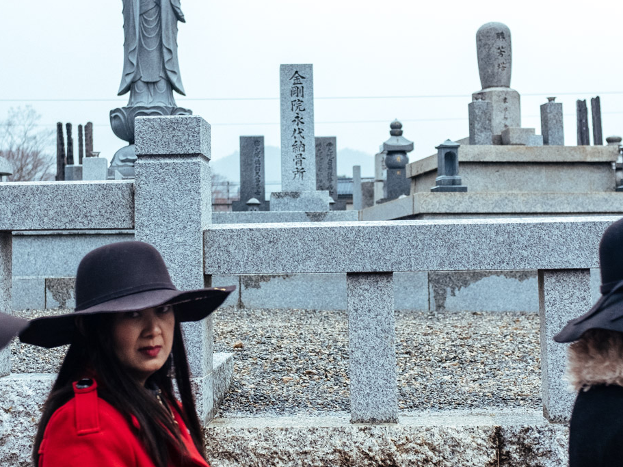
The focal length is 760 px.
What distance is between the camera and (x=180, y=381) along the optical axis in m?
2.03

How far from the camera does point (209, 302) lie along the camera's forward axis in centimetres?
215

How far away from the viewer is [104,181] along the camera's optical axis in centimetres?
322

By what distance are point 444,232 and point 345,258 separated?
0.43 meters

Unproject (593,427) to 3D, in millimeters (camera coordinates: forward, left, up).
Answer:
(1434, -532, -364)

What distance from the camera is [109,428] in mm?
1634

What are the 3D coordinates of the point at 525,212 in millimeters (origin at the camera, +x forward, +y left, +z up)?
(10113, -2862, 275)

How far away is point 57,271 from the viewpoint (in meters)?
9.34

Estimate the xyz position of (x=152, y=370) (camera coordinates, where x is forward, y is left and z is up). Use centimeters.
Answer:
(183, 38, -33)

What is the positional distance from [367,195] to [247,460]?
16.6 meters

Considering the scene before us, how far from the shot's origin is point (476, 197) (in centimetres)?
991

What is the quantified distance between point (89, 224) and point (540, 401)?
2419 millimetres

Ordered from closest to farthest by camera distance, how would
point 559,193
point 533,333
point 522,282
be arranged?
point 533,333
point 522,282
point 559,193

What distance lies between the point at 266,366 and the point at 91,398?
11.3 ft

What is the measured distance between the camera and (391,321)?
123 inches

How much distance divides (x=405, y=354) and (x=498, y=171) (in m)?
6.25

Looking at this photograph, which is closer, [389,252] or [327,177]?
[389,252]

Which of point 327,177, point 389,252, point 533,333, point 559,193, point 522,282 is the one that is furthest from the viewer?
point 327,177

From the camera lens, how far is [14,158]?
3247cm

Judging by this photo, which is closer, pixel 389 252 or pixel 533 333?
pixel 389 252

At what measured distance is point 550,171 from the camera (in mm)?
11297

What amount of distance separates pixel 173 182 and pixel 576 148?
30.7 ft

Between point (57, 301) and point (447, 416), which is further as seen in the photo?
point (57, 301)
